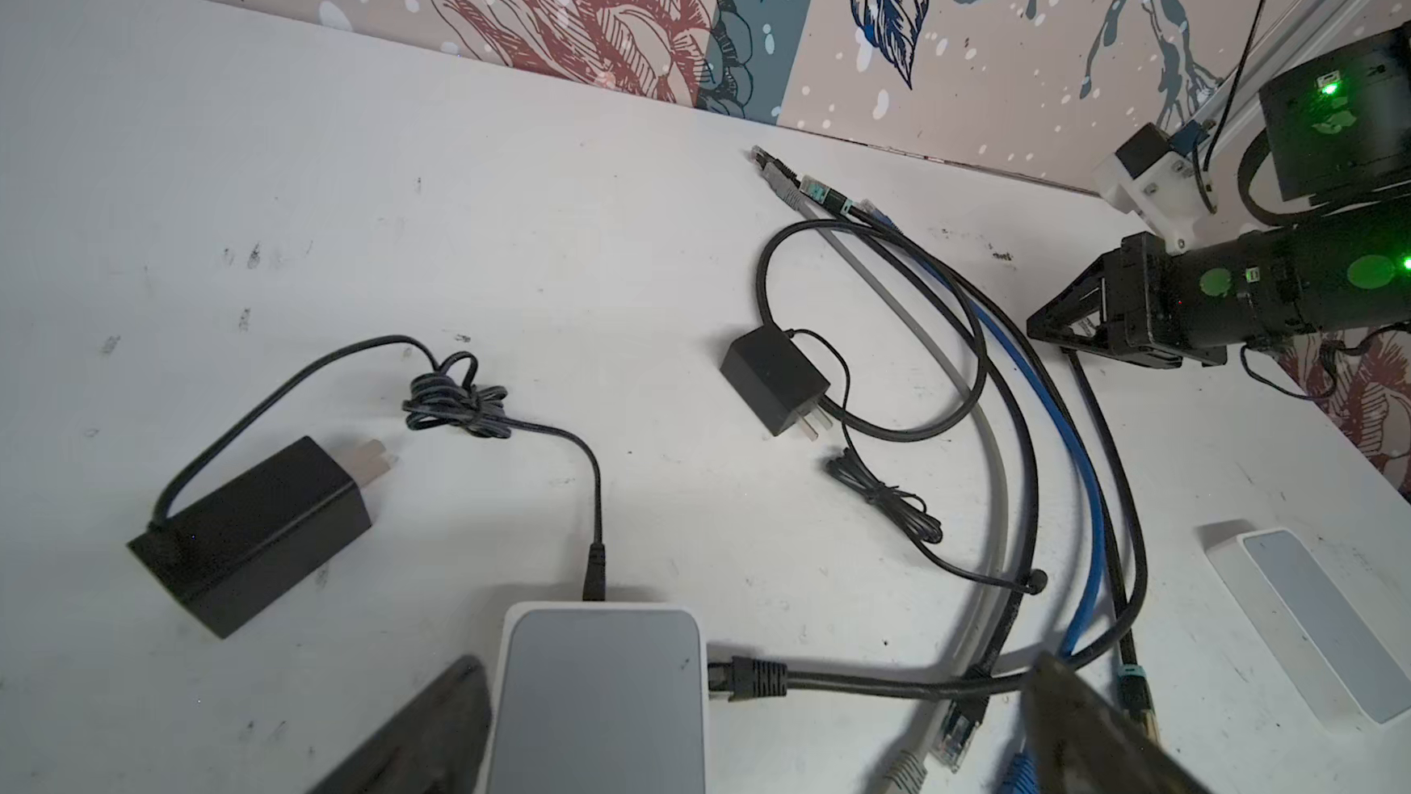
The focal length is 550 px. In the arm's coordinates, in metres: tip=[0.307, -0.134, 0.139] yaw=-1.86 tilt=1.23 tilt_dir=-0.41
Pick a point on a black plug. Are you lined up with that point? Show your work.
Black plug: pixel (740, 678)
Where the gripper would land if lowered vertically: (631, 780)
Offset right in the picture ≈ 0.037 m
Offset up in the picture ≈ 0.032 m
Picture right, in the arm's axes = (cos(yaw), sin(yaw)) = (cos(-1.86), sin(-1.86)) = (-0.285, -0.958)
Picture up, in the arm's axes = (-sin(yaw), cos(yaw)) = (0.958, -0.285)
Move = offset right · picture right + offset up · picture up = 0.037 · (-0.285, -0.958) + 0.032 · (0.958, -0.285) = (0.020, -0.045) m
Goal = tip + move = (0.307, -0.134) + (0.020, -0.045) = (0.327, -0.179) m
Distance to move = √(0.020² + (-0.045)²) = 0.049 m
Lined up (within 0.02 m)? 0.049 ≥ 0.02, so no
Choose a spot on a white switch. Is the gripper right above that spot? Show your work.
White switch: pixel (600, 732)
Where the gripper would land if lowered vertically: (631, 780)
Offset right in the picture ≈ -0.011 m
Offset up in the picture ≈ 0.012 m
Picture right, in the arm's axes = (cos(yaw), sin(yaw)) = (cos(-1.86), sin(-1.86)) = (-0.285, -0.958)
Picture up, in the arm's axes = (-sin(yaw), cos(yaw)) = (0.958, -0.285)
Move = offset right · picture right + offset up · picture up = -0.011 · (-0.285, -0.958) + 0.012 · (0.958, -0.285) = (0.015, 0.007) m
Goal = tip + move = (0.307, -0.134) + (0.015, 0.007) = (0.322, -0.127) m
Distance to move = √(0.015² + 0.007²) = 0.017 m
Lined up (within 0.02 m)? 0.017 < 0.02, so yes
